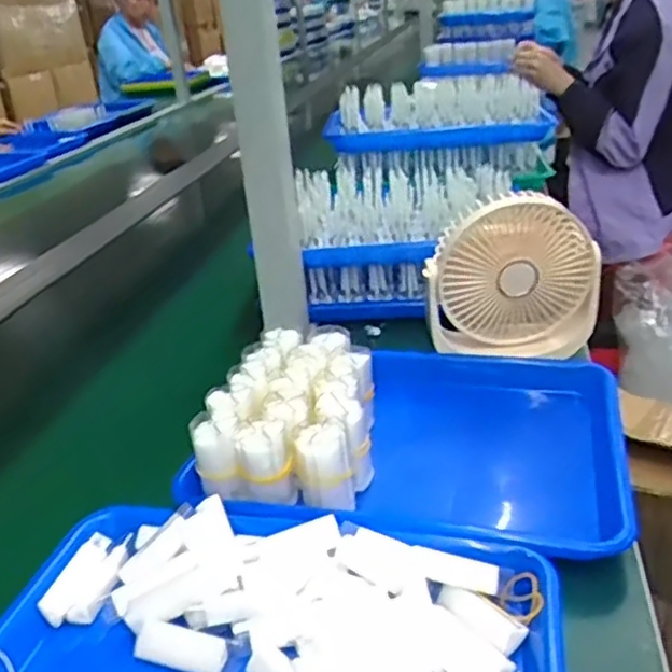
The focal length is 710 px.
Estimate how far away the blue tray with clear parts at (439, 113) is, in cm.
102.9
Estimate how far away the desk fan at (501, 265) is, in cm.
67.6
